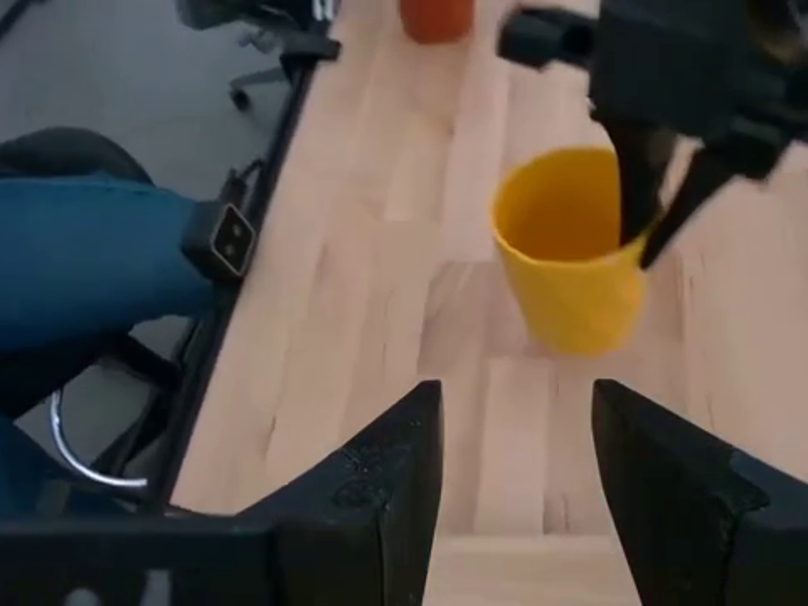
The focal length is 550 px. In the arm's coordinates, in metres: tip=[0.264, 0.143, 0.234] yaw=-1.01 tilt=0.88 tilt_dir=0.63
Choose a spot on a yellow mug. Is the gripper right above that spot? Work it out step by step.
Yellow mug: at (574, 244)
Spot straight below the gripper: (524, 539)
Offset right in the image ~ 0.037 m
Offset up in the image ~ 0.162 m
Image right, in the arm's axes = (cos(yaw), sin(yaw)) = (cos(-1.01), sin(-1.01)) = (0.532, -0.847)
Image up, in the arm's axes = (-sin(yaw), cos(yaw)) = (0.847, 0.532)
Move = offset right * image right + offset up * image up = 0.037 * (0.532, -0.847) + 0.162 * (0.847, 0.532) = (0.157, 0.055) m
New position = tip + move = (0.264, 0.143) + (0.157, 0.055) = (0.421, 0.198) m
Length of the move = sqrt(0.157**2 + 0.055**2) = 0.166 m
Lined up (within 0.02 m)? 0.166 >= 0.02, so no
